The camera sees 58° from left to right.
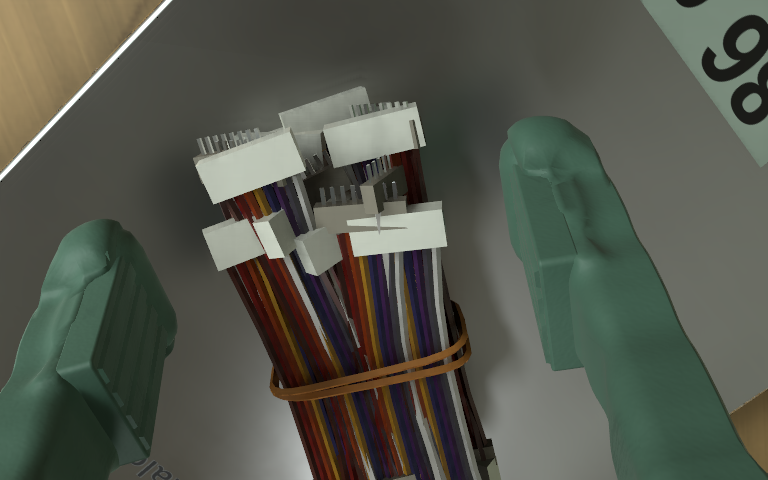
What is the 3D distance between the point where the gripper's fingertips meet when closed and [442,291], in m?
0.03

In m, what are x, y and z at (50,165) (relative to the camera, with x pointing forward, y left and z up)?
(0.154, 0.074, 0.016)

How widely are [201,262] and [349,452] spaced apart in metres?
0.06

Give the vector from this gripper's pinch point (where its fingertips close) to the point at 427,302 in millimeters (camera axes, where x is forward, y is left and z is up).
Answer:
(8, -19, -13)

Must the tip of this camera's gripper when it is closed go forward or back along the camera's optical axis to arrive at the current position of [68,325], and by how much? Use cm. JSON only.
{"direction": "back", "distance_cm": 2.5}

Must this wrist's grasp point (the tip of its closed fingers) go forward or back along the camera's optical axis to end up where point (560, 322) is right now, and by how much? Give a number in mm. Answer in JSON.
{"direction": "back", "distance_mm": 33}

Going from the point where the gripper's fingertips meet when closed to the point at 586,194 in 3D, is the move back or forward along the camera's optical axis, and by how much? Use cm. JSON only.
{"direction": "back", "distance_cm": 2.6}

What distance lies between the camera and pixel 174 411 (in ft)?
0.58

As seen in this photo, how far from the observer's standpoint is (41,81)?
165 millimetres

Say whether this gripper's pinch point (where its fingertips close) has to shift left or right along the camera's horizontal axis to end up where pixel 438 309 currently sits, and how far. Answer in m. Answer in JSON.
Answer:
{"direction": "right", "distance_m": 0.022}

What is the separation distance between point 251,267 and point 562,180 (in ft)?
0.20

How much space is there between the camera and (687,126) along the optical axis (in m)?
0.15

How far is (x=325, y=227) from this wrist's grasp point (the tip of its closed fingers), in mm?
2

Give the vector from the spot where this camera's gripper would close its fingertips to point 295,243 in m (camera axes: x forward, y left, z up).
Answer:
(0.000, 0.007, -0.001)

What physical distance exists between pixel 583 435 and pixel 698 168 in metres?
0.07

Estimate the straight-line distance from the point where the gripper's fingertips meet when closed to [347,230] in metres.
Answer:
0.004

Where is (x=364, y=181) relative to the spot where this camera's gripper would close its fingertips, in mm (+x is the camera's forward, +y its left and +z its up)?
(4, -7, 11)

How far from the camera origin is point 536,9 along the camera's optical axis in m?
0.14

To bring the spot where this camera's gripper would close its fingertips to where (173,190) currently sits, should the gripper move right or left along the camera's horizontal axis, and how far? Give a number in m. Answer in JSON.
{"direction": "left", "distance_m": 0.037}

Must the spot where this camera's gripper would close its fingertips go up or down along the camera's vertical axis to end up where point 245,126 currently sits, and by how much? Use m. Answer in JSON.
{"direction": "up", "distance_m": 0.024}
